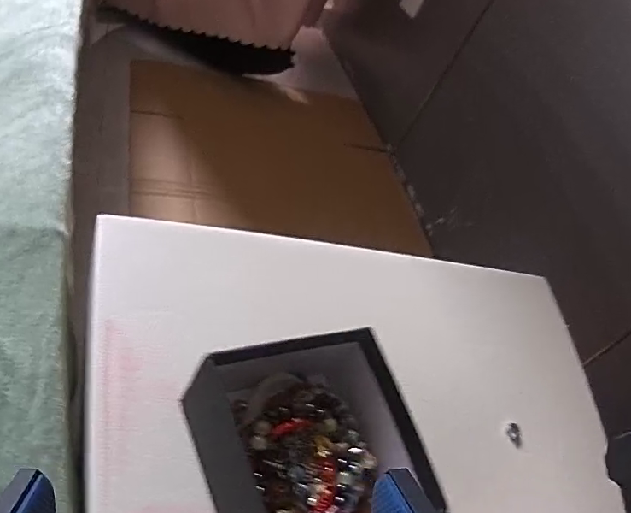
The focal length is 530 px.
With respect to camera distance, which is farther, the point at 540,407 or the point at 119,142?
the point at 119,142

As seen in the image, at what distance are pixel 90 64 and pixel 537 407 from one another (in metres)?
1.240

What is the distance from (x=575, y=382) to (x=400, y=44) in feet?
3.837

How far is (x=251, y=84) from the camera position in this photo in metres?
1.376

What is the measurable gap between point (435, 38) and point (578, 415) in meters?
1.079

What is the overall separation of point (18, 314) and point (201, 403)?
128mm

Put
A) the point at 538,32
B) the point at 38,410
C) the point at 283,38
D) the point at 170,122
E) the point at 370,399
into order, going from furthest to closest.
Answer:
the point at 283,38 > the point at 170,122 > the point at 538,32 > the point at 370,399 > the point at 38,410

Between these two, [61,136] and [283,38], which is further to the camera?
[283,38]

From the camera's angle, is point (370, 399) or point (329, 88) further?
point (329, 88)

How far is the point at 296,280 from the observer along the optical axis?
38.4cm

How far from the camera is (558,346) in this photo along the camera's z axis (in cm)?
47.5

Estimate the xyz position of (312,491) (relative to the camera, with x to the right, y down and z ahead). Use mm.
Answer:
(2, 123, 260)

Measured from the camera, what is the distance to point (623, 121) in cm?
78.1

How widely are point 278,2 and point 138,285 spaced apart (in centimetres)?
113.0

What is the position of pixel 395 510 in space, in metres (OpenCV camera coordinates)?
(0.019, 0.052, 0.100)

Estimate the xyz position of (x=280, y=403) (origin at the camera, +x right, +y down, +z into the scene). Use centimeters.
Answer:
(-1.8, 8.0, 27.8)

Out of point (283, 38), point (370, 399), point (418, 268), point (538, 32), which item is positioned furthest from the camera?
point (283, 38)

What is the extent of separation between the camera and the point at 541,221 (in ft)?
3.103

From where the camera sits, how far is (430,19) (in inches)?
49.76

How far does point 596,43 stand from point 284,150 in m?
0.745

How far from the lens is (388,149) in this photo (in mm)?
1424

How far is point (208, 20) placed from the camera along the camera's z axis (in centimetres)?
126.2

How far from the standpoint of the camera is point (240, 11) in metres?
1.235
